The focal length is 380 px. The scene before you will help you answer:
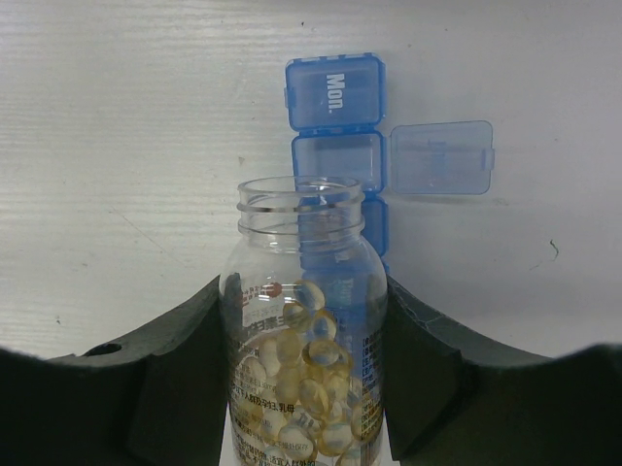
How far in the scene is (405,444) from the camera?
95 millimetres

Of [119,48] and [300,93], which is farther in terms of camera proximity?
[119,48]

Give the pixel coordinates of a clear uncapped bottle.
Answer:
[303,291]

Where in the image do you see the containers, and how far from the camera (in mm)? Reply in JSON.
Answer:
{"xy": [335, 92], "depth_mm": 150}

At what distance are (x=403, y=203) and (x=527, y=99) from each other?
0.231 feet

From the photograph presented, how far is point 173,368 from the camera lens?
0.243ft

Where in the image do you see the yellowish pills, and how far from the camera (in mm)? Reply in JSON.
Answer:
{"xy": [313, 383], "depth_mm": 96}

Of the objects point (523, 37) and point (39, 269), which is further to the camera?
point (39, 269)

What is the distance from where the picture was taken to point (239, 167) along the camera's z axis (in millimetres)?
183

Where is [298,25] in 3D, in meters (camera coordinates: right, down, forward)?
(-0.005, -0.091, 0.165)

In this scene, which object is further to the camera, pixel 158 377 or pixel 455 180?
pixel 455 180

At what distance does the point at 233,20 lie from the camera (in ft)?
0.545

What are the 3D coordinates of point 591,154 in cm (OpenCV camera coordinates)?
(12.9, -3.6, 17.2)

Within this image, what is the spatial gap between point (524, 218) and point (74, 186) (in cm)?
22.3

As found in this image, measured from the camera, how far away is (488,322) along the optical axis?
0.197m

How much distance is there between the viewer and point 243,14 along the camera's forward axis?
6.50 inches

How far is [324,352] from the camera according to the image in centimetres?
9.5

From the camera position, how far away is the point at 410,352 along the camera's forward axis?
0.296ft

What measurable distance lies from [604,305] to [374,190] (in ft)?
0.449

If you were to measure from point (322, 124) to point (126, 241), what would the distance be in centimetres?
11.9
